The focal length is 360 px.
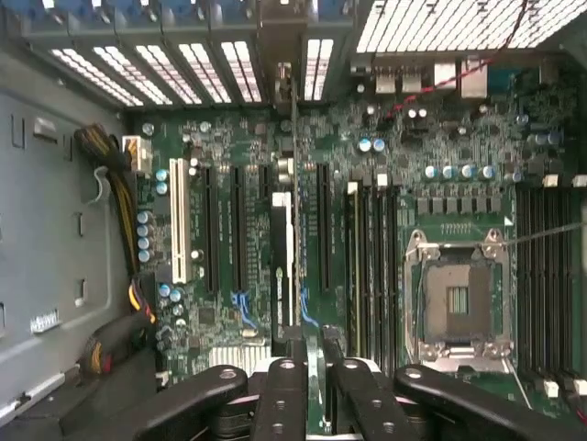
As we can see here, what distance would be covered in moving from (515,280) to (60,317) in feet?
0.958

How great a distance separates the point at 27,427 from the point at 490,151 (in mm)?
305

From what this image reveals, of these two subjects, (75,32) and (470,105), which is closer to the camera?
(75,32)

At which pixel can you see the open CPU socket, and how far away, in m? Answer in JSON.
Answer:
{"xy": [456, 298], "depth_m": 0.258}

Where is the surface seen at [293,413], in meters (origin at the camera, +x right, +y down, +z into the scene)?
(0.000, 0.043, 0.082)

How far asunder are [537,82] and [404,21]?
124 millimetres

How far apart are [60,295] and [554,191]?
0.320 m

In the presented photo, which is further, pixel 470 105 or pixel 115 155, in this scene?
pixel 470 105

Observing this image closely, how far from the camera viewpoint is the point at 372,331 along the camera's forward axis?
25.8 centimetres

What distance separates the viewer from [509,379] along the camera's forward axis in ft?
0.852

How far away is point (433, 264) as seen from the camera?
0.847 feet

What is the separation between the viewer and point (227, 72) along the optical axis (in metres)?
0.198

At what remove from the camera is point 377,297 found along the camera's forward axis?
25.8cm

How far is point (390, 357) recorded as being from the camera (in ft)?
0.848

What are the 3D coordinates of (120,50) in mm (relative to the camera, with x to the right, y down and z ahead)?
(-81, -82, 169)

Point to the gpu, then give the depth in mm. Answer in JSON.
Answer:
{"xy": [287, 266], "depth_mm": 189}

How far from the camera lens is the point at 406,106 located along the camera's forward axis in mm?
253

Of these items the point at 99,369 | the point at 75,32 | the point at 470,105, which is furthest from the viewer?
the point at 470,105

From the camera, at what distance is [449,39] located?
0.208 m

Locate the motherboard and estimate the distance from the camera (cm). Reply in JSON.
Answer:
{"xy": [239, 138], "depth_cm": 26.0}
